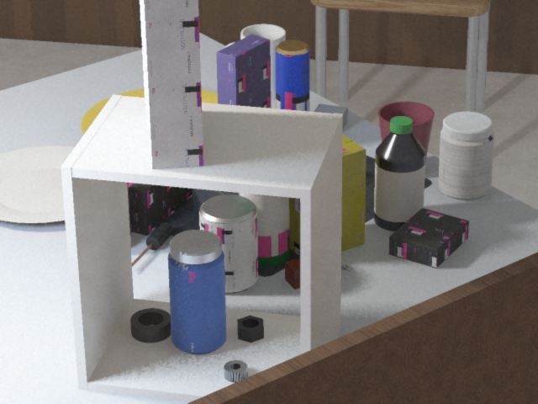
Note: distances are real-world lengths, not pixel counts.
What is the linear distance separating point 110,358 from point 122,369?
0.027 m

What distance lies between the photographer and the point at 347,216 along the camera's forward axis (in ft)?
7.354

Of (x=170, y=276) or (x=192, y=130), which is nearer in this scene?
(x=192, y=130)

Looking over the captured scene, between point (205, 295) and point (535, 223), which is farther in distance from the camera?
point (535, 223)

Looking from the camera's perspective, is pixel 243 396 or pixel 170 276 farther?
pixel 170 276

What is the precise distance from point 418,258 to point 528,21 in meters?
2.648

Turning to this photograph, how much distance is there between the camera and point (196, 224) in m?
2.335

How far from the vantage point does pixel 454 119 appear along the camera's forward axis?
2372 mm

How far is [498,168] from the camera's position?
169.60 inches

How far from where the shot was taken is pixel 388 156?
2.265m

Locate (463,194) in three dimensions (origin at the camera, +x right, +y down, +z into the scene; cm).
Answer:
(27.7, -1.0, 237.9)

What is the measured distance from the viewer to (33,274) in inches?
87.41

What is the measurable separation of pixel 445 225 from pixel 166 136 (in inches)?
22.65

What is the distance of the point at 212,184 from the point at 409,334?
270mm

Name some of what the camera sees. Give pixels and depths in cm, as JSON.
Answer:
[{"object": "nut", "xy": [250, 328], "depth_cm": 204.5}]

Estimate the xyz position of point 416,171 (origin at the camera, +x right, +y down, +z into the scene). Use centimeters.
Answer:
(20.0, -4.2, 227.2)

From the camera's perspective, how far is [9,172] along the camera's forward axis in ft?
8.090

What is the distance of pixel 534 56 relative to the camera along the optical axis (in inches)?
189.12
